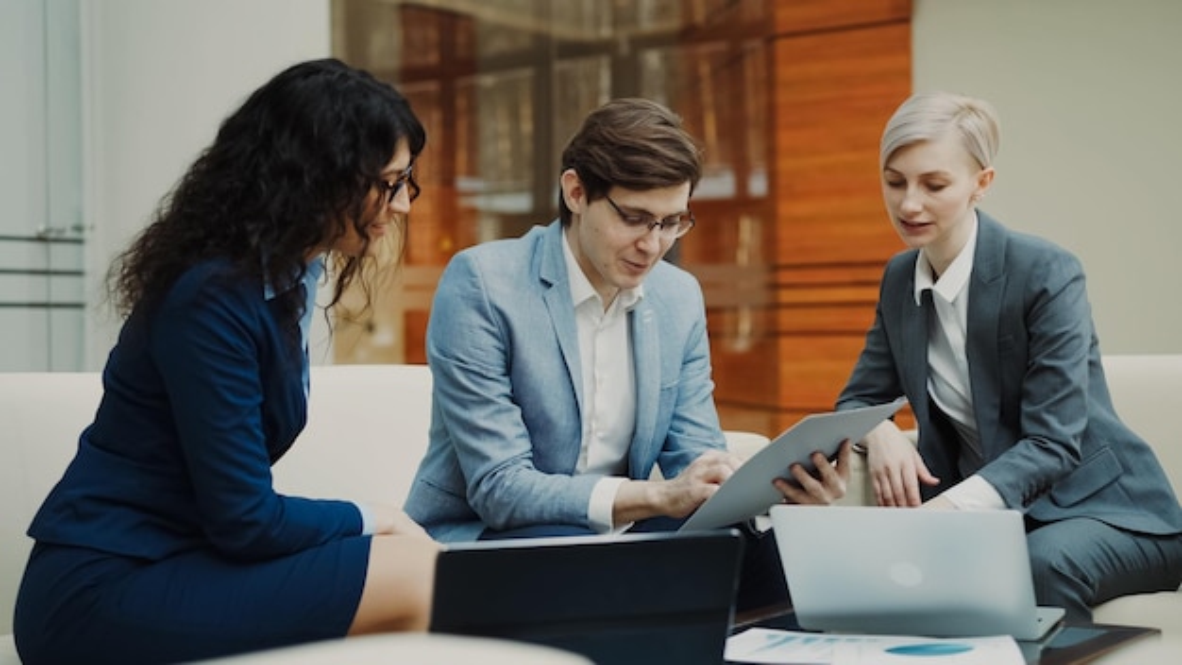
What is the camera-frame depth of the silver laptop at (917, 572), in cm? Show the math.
Opposite edges: (791, 605), (1064, 611)
Real span across the line of sight ≈ 36.6 cm
Apparent span = sqrt((1064 - 791)^2 + (611 - 605)^2) = 273 px
Focal length ≈ 1490 px
Distance from the camera = focal length * real span / apparent span = 1490 * 36.6 / 273 = 199.8 cm
